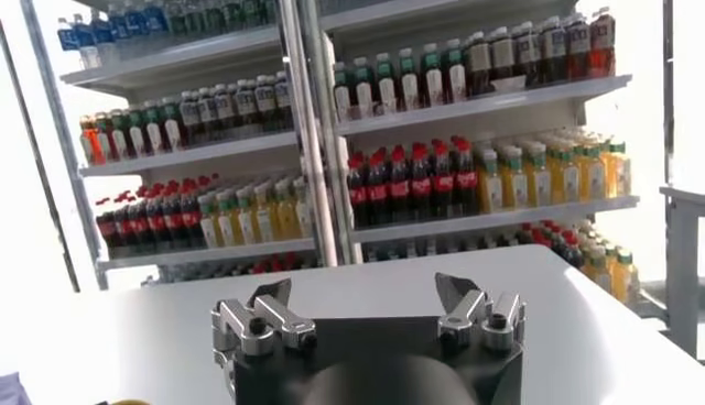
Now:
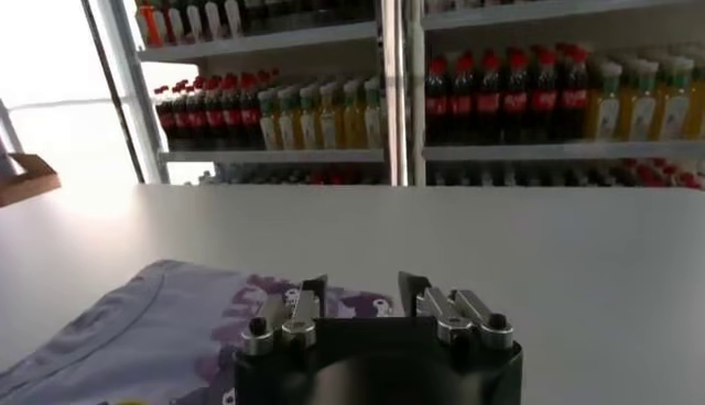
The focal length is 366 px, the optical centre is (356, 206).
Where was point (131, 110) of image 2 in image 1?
[71, 223]
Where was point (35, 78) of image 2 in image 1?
out of view
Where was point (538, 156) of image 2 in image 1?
[448, 229]
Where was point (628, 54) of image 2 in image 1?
[505, 142]
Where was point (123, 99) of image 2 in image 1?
[63, 213]
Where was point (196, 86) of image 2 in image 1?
[138, 195]
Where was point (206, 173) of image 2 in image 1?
[149, 277]
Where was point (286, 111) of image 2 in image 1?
[225, 211]
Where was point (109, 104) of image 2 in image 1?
[48, 218]
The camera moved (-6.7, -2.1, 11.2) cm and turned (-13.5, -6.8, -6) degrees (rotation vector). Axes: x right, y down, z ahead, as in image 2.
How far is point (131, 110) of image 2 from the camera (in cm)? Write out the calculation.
Match in image 1: (71, 223)
Lens distortion: small
Corrected for the turn = (71, 223) rotated by (13.5, 6.8, 6) degrees = (133, 112)
Disparity in x = 133 - 131 = 2 px, too small to triangulate
Estimated depth ≈ 214.3 cm
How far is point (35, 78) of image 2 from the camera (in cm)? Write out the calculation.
Match in image 1: out of view, so can't triangulate
Estimated depth ≈ 230.6 cm
